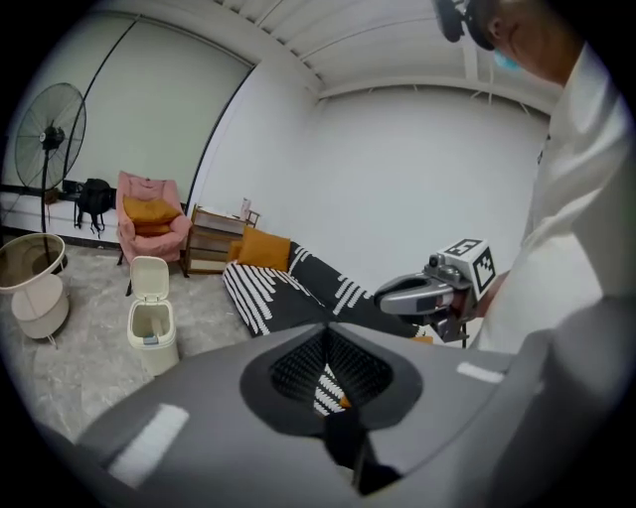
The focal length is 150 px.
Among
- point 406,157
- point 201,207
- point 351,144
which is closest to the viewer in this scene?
point 406,157

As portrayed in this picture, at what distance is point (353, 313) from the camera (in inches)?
42.57

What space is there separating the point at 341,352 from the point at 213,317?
4.428 feet

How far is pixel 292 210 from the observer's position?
69.22 inches

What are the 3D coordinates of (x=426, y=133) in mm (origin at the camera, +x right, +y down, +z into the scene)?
(909, -1041, 920)

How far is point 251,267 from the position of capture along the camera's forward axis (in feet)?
4.166

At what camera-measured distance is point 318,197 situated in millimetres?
1541

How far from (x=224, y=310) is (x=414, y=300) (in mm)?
1437

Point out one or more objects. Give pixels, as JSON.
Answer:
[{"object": "trash bin", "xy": [153, 323]}, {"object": "fan", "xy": [50, 124]}]

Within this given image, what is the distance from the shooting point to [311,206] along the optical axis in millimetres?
1585

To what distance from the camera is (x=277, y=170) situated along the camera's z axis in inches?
68.83

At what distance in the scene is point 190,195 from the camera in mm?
1316

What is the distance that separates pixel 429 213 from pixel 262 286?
53.32 inches

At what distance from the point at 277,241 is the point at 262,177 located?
89.8 cm

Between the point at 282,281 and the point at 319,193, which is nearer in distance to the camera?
the point at 282,281

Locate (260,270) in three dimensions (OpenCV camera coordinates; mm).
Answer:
(-557, 159, 1301)

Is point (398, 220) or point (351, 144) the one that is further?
point (351, 144)

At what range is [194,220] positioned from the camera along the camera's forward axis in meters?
1.165
